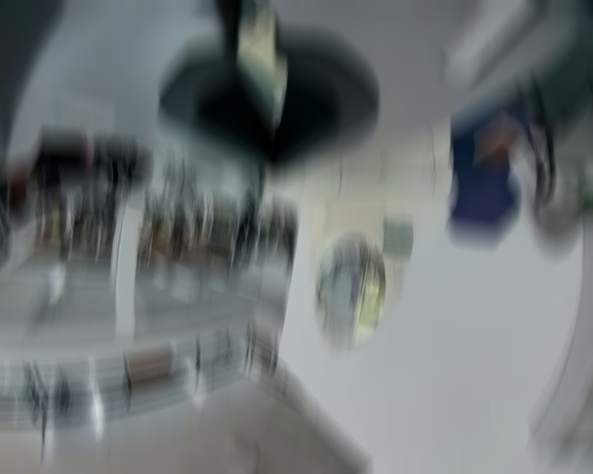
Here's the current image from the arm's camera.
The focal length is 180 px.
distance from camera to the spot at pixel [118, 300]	1.44 m.
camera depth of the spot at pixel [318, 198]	0.94 m.
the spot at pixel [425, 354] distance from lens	0.76 m.
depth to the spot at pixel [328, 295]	1.15 m.
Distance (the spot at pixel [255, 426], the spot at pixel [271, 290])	3.80 m.
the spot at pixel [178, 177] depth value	2.49 m.
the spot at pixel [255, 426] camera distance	3.07 m.
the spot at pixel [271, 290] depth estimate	4.59 m.
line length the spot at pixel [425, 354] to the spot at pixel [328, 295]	0.68 m.
